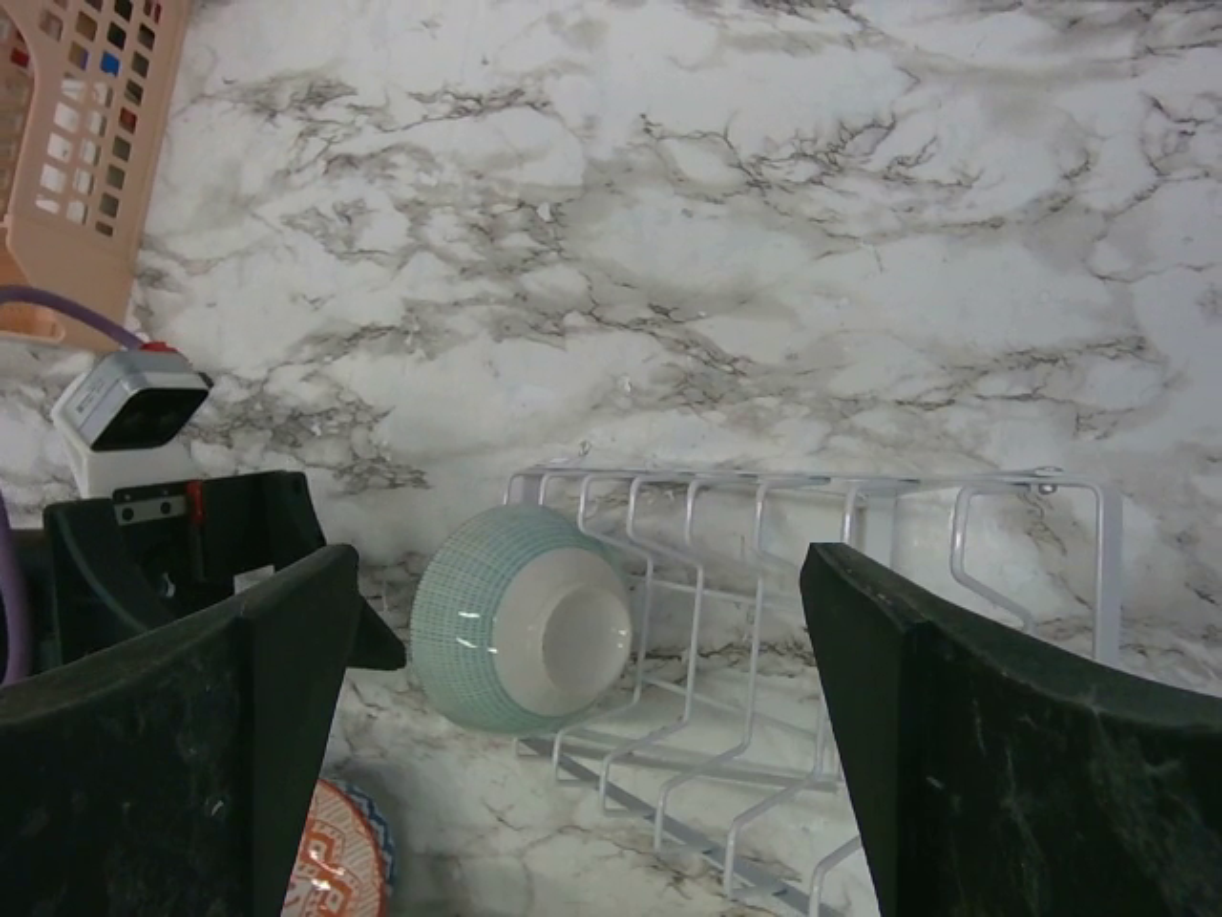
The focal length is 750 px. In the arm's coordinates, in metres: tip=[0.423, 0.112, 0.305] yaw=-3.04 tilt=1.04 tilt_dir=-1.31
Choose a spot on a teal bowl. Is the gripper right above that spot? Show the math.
Teal bowl: pixel (520, 612)
Spot straight below the gripper: (723, 561)
Offset right in the image: about -0.072 m
Offset up in the image: about -0.021 m
Image right, in the arm's axes = (cos(yaw), sin(yaw)) = (cos(-3.04), sin(-3.04)) = (-0.995, -0.101)
Image up, in the arm's axes = (-sin(yaw), cos(yaw)) = (0.101, -0.995)
Move = offset right * image right + offset up * image up = -0.072 * (-0.995, -0.101) + (-0.021) * (0.101, -0.995) = (0.070, 0.028) m
New position = tip + move = (0.423, 0.112) + (0.070, 0.028) = (0.493, 0.140) m
Distance to move = sqrt(0.070^2 + 0.028^2) = 0.075 m
Lined up (within 0.02 m)? 0.075 >= 0.02, so no
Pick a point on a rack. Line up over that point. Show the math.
Rack: pixel (711, 543)
Spot straight below the gripper: (723, 561)
Offset right in the image: about -0.007 m
Offset up in the image: about 0.011 m
Image right, in the arm's axes = (cos(yaw), sin(yaw)) = (cos(-3.04), sin(-3.04)) = (-0.995, -0.101)
Image up, in the arm's axes = (-sin(yaw), cos(yaw)) = (0.101, -0.995)
Move = offset right * image right + offset up * image up = -0.007 * (-0.995, -0.101) + 0.011 * (0.101, -0.995) = (0.008, -0.010) m
New position = tip + move = (0.423, 0.112) + (0.008, -0.010) = (0.431, 0.102) m
Distance to move = sqrt(0.008^2 + (-0.010)^2) = 0.013 m
Already lined up (within 0.02 m)? 0.013 < 0.02, so yes
